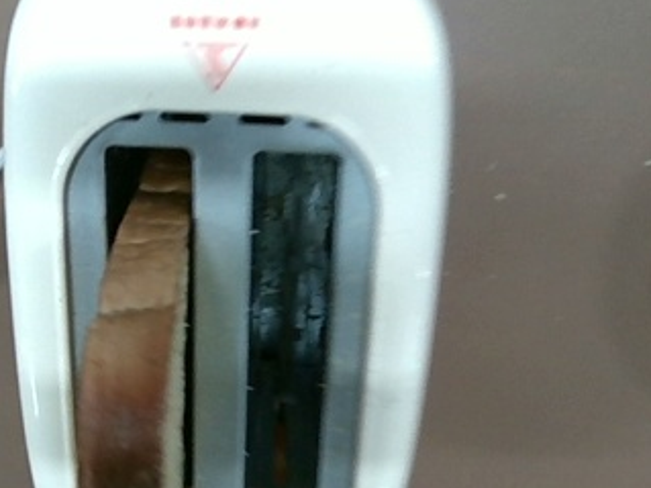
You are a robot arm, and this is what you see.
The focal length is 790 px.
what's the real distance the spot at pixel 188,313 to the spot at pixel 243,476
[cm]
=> About 6.1 cm.
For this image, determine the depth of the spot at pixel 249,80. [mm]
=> About 211 mm.
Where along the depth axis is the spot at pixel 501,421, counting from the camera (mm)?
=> About 437 mm.
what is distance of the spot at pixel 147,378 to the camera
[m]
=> About 0.174 m.
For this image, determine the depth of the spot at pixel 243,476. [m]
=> About 0.258 m.
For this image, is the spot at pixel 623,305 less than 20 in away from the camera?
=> Yep.
